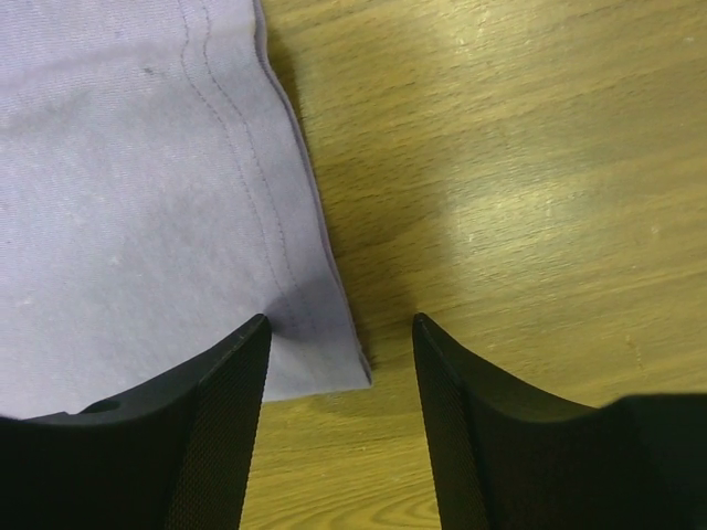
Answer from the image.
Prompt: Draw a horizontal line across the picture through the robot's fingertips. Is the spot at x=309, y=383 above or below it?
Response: below

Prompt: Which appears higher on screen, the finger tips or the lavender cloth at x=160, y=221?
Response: the lavender cloth at x=160, y=221

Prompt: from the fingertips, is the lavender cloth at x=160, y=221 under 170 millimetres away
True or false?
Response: true

